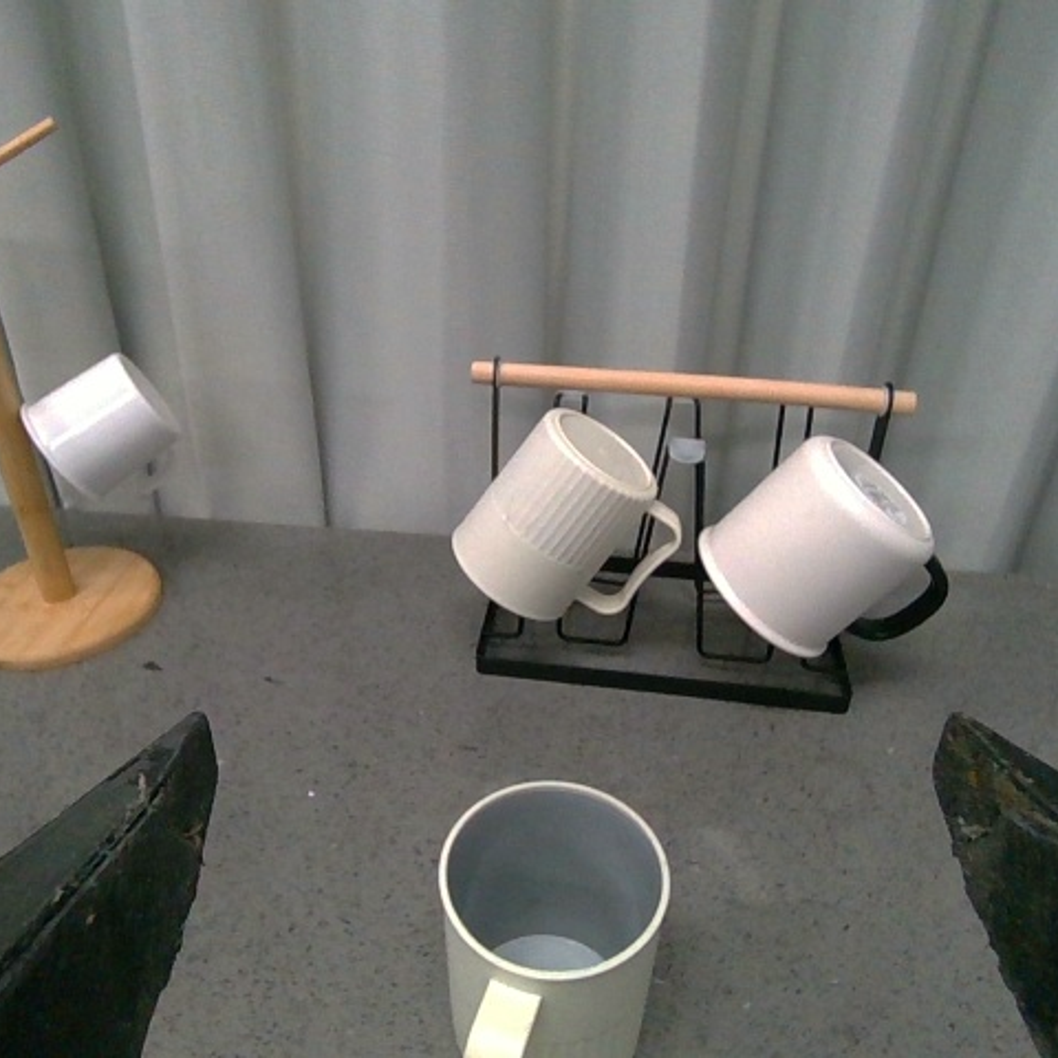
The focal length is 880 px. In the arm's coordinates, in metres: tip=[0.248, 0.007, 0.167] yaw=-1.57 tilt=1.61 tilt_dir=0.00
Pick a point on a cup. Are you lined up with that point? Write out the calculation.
Cup: pixel (549, 929)
Going straight down, the gripper lands: below the image
Gap right in the image ≈ 0.012 m
Gap up in the image ≈ 0.186 m
Image right, in the arm's axes = (cos(yaw), sin(yaw)) = (cos(-1.57), sin(-1.57)) = (0.001, -1.000)
Image up, in the arm's axes = (-sin(yaw), cos(yaw)) = (1.000, 0.001)
Move = gap right × image right + gap up × image up = 0.012 × (0.001, -1.000) + 0.186 × (1.000, 0.001) = (0.186, -0.012) m
Target = tip + move = (0.248, 0.007) + (0.186, -0.012) = (0.434, -0.005) m
Distance to move = √(0.186² + (-0.012)²) = 0.186 m
Lined up (within 0.02 m)? 0.186 ≥ 0.02, so no
